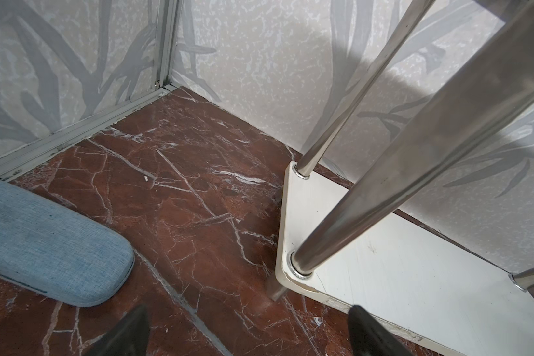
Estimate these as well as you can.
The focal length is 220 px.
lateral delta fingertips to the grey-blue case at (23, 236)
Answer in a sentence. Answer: The horizontal offset in the image from the tool tip to the grey-blue case at (23, 236) is 17.6 centimetres left.
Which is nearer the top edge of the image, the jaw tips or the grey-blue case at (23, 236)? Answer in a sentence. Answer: The grey-blue case at (23, 236) is nearer the top of the image than the jaw tips.
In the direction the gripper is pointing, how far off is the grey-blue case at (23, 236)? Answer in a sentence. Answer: To be level with the grey-blue case at (23, 236), the gripper must still advance 8.0 centimetres.
